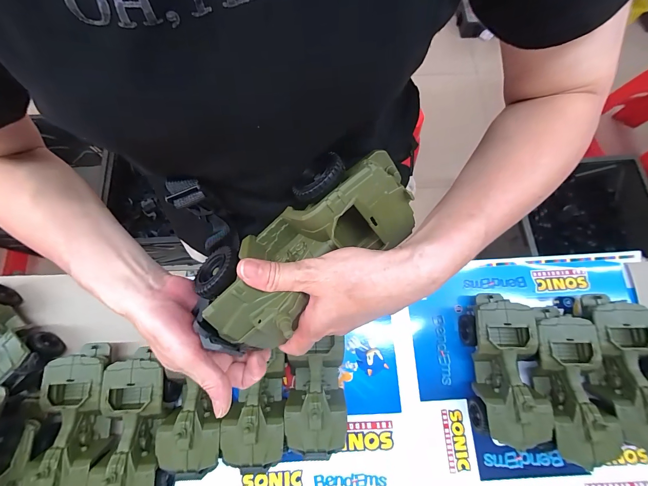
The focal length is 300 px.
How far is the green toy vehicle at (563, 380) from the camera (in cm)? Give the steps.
Endpoints: (552, 310), (593, 469)
Physical span ≈ 22.5 cm
Span in pixels = √((593 − 552)² + (469 − 310)²) = 164 px
Depth = focal length × physical span ÷ span in pixels = 300 × 22.5 ÷ 164 = 41.2 cm
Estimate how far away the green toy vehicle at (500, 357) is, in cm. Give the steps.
Endpoints: (499, 294), (517, 450)
Physical span ≈ 21.8 cm
Span in pixels = √((517 − 499)² + (450 − 294)²) = 157 px
Depth = focal length × physical span ÷ span in pixels = 300 × 21.8 ÷ 157 = 41.7 cm
